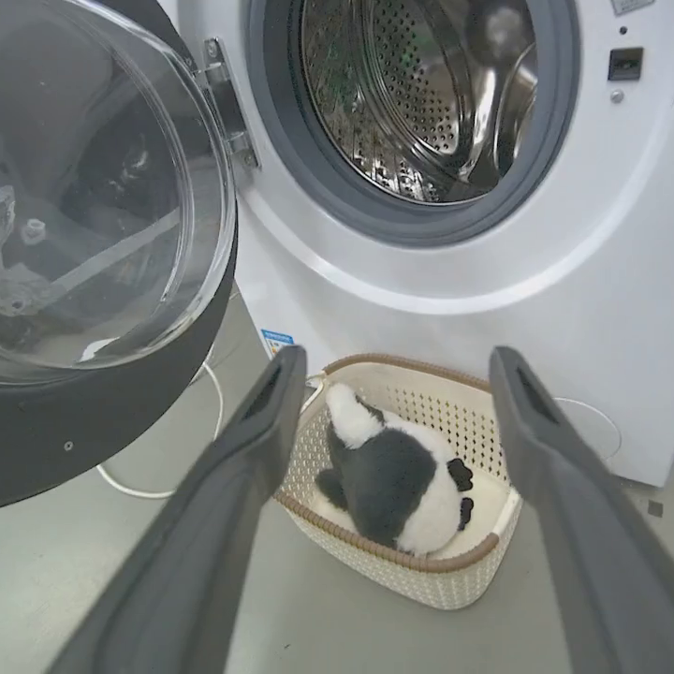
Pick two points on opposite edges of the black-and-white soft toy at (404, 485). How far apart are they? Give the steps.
Real span ≈ 19.5 cm
Edge pixels: (328, 447), (469, 518)
Apparent span = √((469 − 328)² + (518 − 447)²) = 158 px
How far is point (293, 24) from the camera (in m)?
0.486
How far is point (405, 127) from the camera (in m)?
0.755
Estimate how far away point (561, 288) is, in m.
0.440
